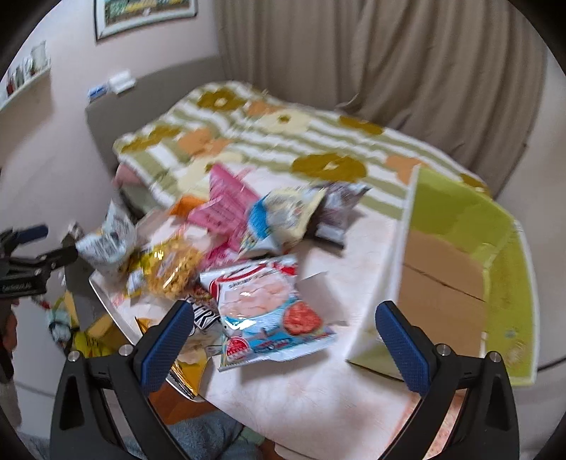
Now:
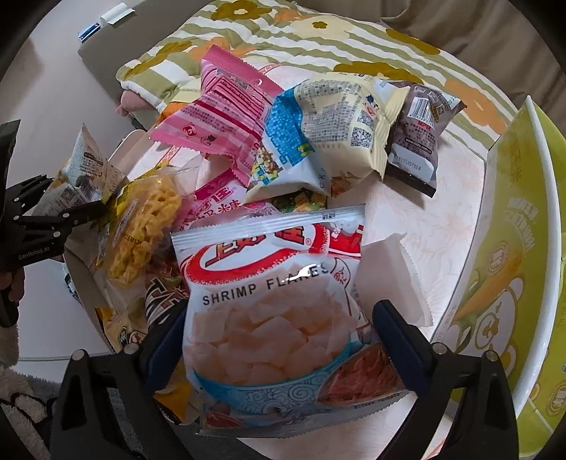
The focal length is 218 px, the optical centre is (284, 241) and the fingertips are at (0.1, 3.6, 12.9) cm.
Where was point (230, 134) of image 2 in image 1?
[229, 222]
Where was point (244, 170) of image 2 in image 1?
[236, 242]
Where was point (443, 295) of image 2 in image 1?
[361, 306]
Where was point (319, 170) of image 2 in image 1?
[275, 241]
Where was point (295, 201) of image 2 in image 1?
[264, 258]
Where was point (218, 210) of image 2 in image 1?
[221, 264]
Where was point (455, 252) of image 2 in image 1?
[368, 280]
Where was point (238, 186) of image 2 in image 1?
[231, 251]
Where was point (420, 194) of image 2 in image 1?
[340, 250]
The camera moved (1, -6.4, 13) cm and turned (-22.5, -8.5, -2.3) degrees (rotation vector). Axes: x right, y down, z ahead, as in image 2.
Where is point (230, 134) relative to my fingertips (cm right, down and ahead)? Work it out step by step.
In image 1: (229, 222)
Lens distortion: too large to triangulate
Estimated depth ≈ 14.2 cm
Right of the camera ≈ -3.9 cm
Down from the camera ≈ -7.9 cm
From the fingertips = (right, down, depth) - fingertips = (-3.9, -7.9, 14.2) - (0.1, 3.6, 12.9) = (-4.0, -11.5, 1.3) cm
Between the fingers? no
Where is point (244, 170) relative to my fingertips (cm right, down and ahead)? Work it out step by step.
In image 1: (236, 242)
Lens distortion: small
Without the rotation = (236, 242) rotated by (22.5, 8.5, 2.3) degrees = (269, 151)
Parallax in x = 269 - 244 = 25 px
Pixels from centre = 269 - 284 = -15 px
Depth = (focal length · move right - pixels from centre · move ahead) / parallax = (218 · 1 - (-15) · 13) / 25 = (218 - (-195)) / 25 = 413 / 25 = 16.5 cm
Right of the camera ≈ -3.2 cm
Down from the camera ≈ -5.7 cm
From the fingertips = (right, down, depth) - fingertips = (-3.2, -5.7, 16.5) - (0.1, 3.6, 12.9) = (-3.3, -9.3, 3.6) cm
Between the fingers? no
